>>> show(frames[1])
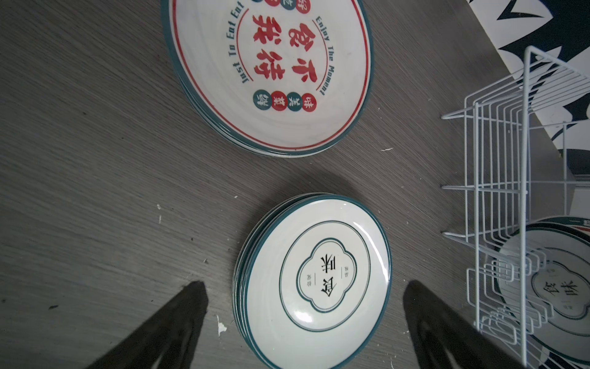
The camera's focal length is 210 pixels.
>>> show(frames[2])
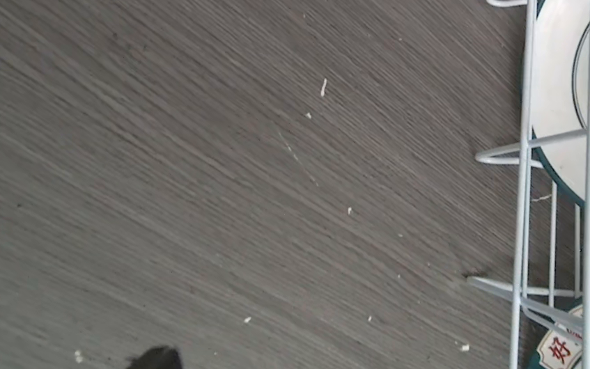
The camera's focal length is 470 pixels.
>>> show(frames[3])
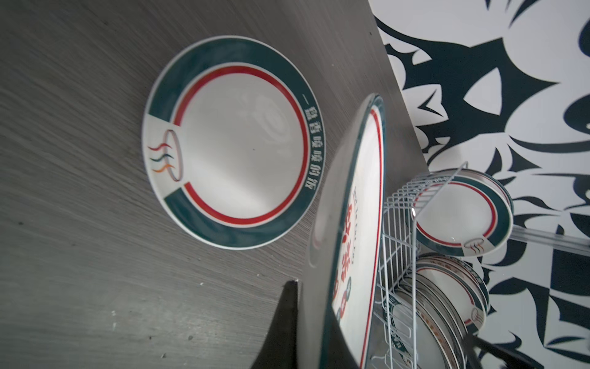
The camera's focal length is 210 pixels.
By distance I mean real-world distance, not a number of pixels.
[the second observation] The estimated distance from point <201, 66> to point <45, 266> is 10.2 cm.
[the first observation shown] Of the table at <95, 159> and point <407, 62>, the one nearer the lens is the table at <95, 159>.
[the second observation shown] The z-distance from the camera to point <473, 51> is 30.4 cm.
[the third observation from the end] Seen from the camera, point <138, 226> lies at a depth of 18.3 cm.
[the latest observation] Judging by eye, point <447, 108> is 50.6 cm from the camera.
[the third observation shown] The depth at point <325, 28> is 30.9 cm.
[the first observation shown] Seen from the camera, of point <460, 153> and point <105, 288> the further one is point <460, 153>.
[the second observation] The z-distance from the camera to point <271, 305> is 25.3 cm.
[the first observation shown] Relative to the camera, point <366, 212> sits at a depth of 23.6 cm.
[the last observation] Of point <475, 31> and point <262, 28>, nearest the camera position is point <262, 28>.
